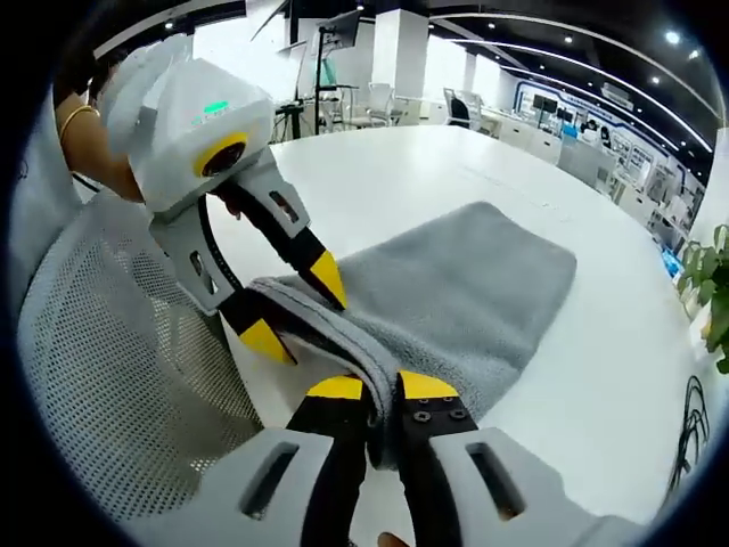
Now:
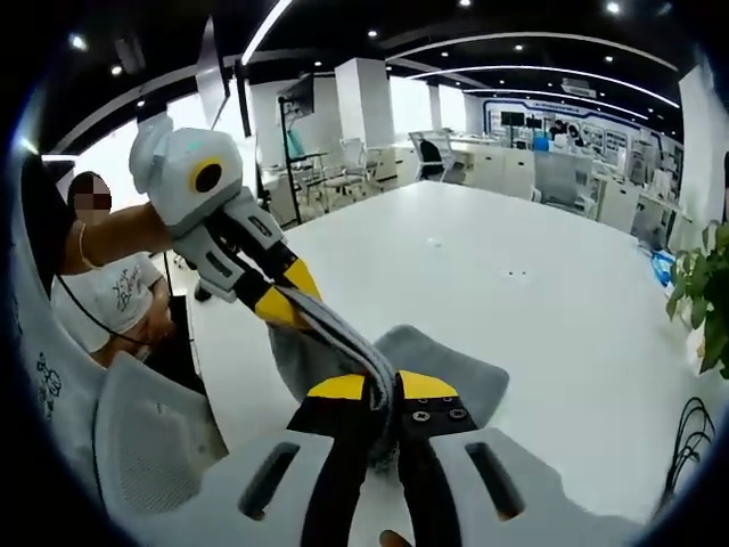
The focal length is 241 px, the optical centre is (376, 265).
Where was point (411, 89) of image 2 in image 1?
[449, 51]
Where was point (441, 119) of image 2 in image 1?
[472, 87]
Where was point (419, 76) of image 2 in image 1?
[460, 41]
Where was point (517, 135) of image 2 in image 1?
[546, 121]
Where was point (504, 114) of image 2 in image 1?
[537, 98]
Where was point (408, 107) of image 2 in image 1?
[442, 68]
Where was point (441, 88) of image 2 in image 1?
[479, 58]
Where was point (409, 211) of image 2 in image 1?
[445, 141]
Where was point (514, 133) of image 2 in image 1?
[543, 118]
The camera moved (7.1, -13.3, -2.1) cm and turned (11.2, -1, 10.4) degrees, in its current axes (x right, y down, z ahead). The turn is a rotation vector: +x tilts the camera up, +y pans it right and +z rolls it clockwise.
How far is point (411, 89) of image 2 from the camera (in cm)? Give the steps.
In image 1: (449, 51)
Lens distortion: too large to triangulate
Estimated depth ≈ 484.3 cm
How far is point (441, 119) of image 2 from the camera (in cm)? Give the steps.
In image 1: (472, 87)
Lens distortion: too large to triangulate
Estimated depth ≈ 560.4 cm
